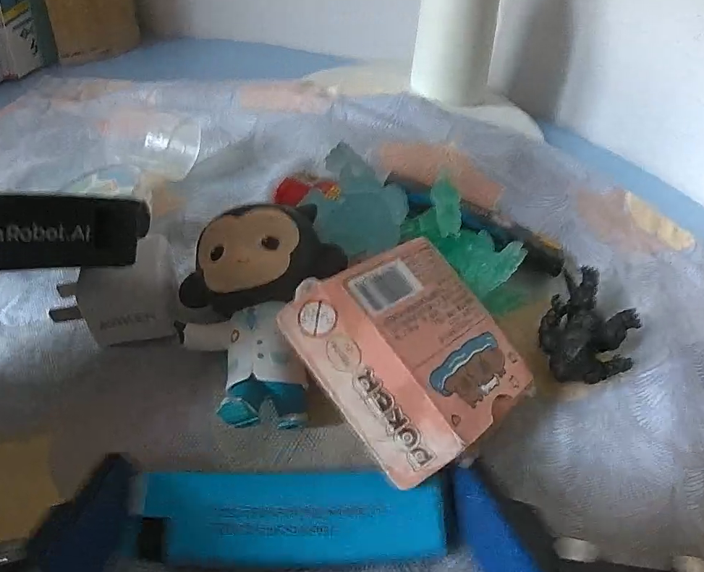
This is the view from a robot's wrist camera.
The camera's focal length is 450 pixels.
sensor-to-surface at column 69, row 413 distance: 0.120 metres
the surface at column 227, row 521 distance to camera: 0.096 metres
the surface at column 0, row 426 z-depth: 0.111 metres
direct distance the surface at column 69, row 413–the surface at column 389, row 249: 0.115 metres
the surface at column 241, row 74 depth beyond the surface at column 299, row 142: 0.113 metres
the surface at column 389, row 249 depth (from camera): 0.137 metres
the surface at column 478, row 270 depth from viewpoint: 0.138 metres
